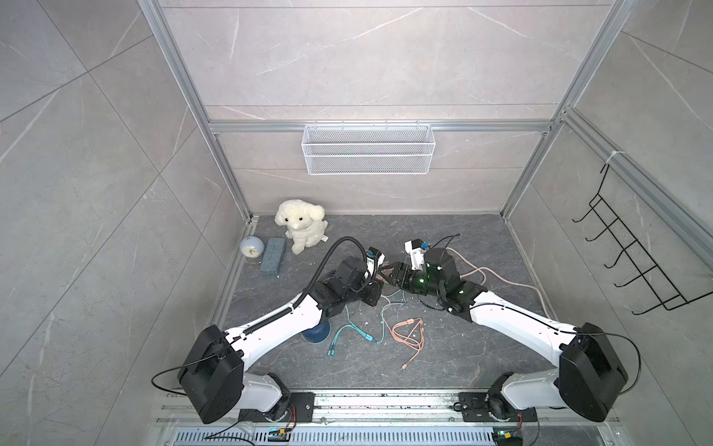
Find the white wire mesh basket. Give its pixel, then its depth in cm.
(343, 154), 95.6 cm
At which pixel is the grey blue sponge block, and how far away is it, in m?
(274, 249), 1.067 m
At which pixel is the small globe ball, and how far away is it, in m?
(251, 246), 1.022 m
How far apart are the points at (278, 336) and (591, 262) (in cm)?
92.7
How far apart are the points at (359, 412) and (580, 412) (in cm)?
51.5
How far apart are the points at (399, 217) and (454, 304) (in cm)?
66.4
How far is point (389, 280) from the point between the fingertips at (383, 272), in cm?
7.9
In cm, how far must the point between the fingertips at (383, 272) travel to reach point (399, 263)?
9.6
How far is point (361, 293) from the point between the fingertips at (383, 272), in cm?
13.4
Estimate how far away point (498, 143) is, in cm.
100.5
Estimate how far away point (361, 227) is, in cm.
118.8
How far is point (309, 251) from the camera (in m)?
1.10
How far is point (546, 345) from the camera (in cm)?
45.9
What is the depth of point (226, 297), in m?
1.00
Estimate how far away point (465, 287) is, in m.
0.62
